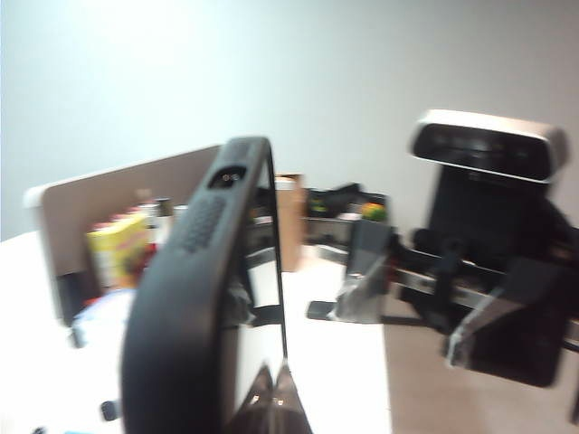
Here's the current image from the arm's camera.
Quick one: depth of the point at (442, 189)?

roughly 0.27 metres

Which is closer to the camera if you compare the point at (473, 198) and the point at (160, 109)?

the point at (473, 198)

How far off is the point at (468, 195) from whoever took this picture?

roughly 0.26 metres

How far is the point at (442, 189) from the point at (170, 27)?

roughly 1.78 metres

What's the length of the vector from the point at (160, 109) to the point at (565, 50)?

roughly 1.65 metres

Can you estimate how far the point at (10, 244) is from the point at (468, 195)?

roughly 1.81 metres

